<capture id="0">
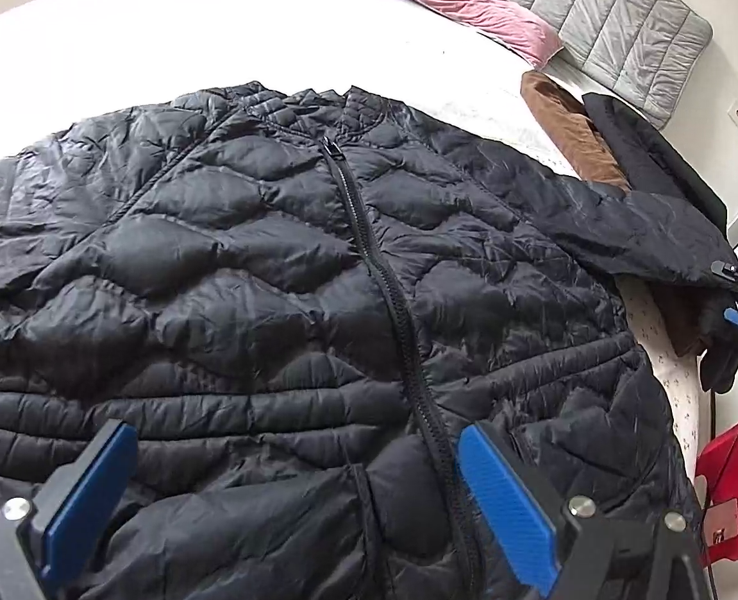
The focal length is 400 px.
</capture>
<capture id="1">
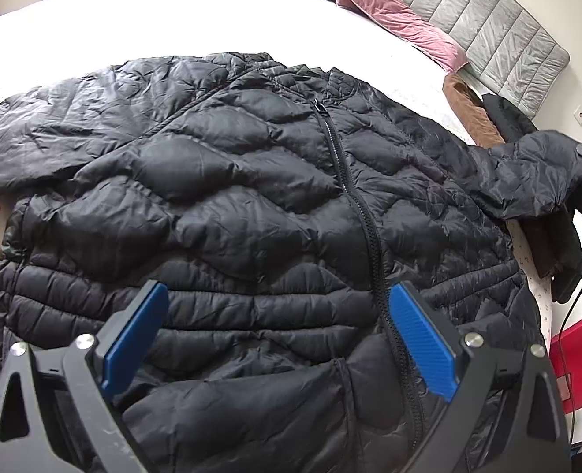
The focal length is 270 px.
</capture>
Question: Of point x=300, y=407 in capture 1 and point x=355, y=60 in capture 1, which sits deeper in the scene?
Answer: point x=355, y=60 in capture 1

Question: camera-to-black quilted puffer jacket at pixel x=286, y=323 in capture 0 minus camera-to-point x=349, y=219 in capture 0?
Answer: -9.1 cm

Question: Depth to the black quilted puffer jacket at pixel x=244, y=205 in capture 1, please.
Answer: 18.6 cm

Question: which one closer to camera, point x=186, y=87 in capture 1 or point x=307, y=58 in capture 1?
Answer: point x=186, y=87 in capture 1

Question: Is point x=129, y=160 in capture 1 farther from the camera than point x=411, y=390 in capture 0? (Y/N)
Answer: N

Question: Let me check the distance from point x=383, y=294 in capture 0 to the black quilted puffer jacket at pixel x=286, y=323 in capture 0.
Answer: 7.3 cm

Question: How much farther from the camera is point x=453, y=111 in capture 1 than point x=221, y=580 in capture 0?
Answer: 44.0 cm

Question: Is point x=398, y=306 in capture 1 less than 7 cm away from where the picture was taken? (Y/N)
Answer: N

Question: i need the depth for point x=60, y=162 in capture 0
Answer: 23.9 cm

